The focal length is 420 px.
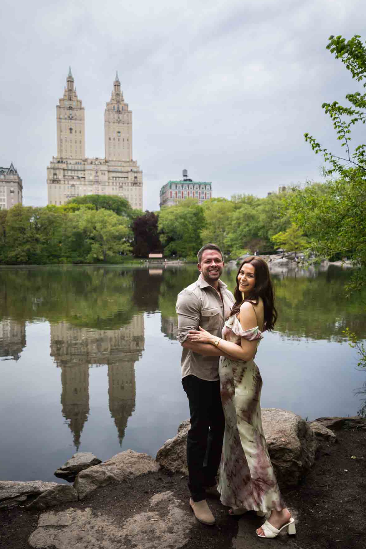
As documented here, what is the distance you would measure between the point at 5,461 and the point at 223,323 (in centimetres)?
360

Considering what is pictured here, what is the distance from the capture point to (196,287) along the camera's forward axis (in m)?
3.20

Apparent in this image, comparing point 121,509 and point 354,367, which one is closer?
point 121,509

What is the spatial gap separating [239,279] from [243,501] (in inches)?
64.0

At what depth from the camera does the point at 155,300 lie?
1900 centimetres

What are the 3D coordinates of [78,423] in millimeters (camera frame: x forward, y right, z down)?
(6201, -1562, 2218)

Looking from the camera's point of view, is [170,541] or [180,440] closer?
[170,541]

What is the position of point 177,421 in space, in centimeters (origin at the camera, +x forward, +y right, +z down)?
(626, -8, 221)

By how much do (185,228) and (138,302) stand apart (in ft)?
163

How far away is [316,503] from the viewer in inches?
133

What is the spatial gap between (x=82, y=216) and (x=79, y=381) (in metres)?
56.4

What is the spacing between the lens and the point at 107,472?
397cm

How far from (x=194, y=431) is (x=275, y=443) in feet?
3.29

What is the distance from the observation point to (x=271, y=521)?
2930mm

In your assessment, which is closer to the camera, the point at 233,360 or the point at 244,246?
the point at 233,360

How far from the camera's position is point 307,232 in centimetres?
808

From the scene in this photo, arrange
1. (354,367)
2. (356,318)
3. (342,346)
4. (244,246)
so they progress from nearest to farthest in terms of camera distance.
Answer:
(354,367)
(342,346)
(356,318)
(244,246)

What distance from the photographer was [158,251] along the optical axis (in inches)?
2751

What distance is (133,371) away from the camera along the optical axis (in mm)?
8569

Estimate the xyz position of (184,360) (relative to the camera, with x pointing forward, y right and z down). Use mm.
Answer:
(3277, 14, 676)

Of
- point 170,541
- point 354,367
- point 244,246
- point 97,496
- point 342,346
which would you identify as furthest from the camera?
point 244,246

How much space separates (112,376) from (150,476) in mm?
4288

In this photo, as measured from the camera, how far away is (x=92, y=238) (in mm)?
62074
